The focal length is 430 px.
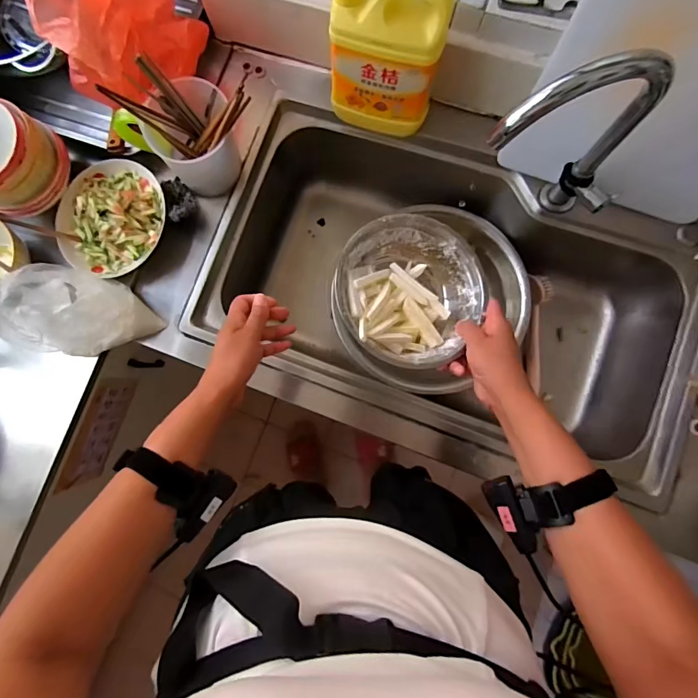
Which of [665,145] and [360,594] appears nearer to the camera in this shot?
[360,594]

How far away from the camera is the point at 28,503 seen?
26.05 inches

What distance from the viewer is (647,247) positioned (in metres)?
0.71

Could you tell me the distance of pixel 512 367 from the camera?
1.551ft

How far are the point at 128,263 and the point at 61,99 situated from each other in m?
0.41

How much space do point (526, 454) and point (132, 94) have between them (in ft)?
2.22

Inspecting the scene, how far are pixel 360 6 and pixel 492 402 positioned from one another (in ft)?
1.64

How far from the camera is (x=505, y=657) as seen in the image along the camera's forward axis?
363 millimetres

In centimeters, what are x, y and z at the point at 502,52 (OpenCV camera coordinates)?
(20.9, -41.4, 60.0)

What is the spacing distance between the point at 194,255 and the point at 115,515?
51.7 centimetres

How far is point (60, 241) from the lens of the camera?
2.228 ft

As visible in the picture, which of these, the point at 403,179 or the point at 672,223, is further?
the point at 403,179

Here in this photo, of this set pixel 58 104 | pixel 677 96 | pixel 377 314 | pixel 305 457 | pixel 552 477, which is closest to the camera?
pixel 552 477

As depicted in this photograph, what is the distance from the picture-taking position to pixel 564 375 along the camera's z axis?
88.0 centimetres

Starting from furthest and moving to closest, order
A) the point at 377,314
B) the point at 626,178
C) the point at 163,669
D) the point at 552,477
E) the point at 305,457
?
1. the point at 305,457
2. the point at 626,178
3. the point at 377,314
4. the point at 552,477
5. the point at 163,669

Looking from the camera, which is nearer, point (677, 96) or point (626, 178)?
point (677, 96)

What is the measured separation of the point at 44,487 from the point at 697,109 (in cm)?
111.7

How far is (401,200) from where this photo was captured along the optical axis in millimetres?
1031

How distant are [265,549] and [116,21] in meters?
0.65

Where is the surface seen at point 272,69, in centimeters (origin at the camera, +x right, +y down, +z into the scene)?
(-14.2, -51.0, 74.6)

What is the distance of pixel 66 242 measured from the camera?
0.68 meters

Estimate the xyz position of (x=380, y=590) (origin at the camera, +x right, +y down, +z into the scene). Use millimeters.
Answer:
(22, 185, 354)

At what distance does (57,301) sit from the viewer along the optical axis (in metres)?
0.64
